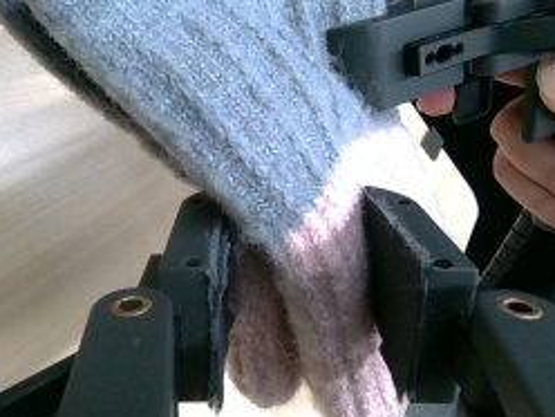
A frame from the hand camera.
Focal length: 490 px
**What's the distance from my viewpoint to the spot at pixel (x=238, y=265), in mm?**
Approx. 93 millimeters.

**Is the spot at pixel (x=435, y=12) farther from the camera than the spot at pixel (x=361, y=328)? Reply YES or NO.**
YES.

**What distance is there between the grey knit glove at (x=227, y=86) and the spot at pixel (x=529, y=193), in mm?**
Approx. 170 millimeters.

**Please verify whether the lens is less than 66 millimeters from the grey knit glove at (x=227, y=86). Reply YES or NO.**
NO.

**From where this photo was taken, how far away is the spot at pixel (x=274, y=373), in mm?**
Approx. 97 millimeters.

